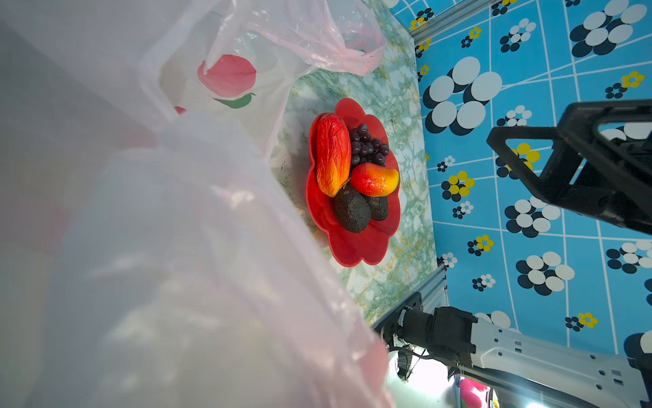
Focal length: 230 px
Operator: Distance of the fruits seen at (374,180) from the lens, in centimeters?
Robot: 35.5
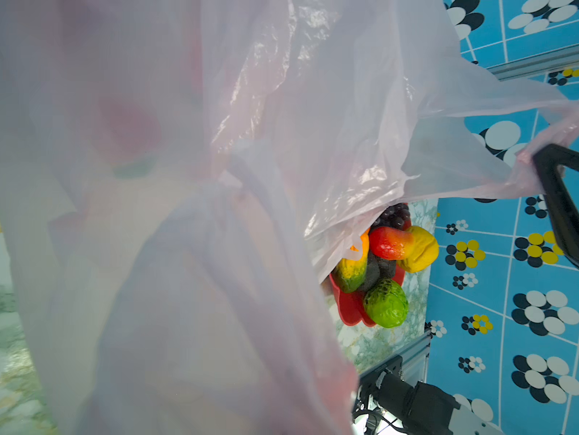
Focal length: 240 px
Operator: Distance of the green ball seen at (385,308) from the lens, in centimeters?
Robot: 39.1
